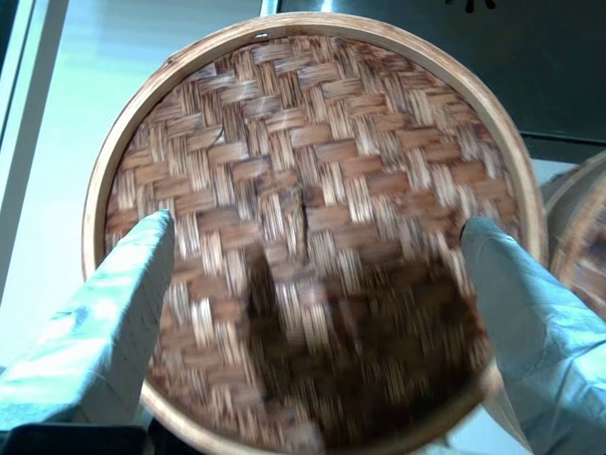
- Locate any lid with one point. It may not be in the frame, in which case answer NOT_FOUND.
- x=315, y=157
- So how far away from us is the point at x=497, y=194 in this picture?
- 25.0 centimeters.
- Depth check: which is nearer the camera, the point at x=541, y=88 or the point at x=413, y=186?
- The point at x=413, y=186.
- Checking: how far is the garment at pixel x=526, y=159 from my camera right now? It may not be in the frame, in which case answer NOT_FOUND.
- NOT_FOUND
